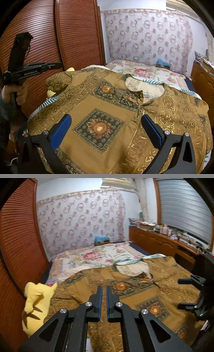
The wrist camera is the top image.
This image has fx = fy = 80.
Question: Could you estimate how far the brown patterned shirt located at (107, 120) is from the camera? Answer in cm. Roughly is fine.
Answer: 21 centimetres

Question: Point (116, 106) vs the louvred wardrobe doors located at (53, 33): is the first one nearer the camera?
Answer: yes

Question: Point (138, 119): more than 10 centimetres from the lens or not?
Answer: yes

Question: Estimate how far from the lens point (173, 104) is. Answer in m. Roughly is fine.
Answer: 0.21 metres

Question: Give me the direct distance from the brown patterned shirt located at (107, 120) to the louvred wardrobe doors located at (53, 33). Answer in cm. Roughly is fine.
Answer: 94 centimetres

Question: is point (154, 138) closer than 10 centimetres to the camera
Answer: yes

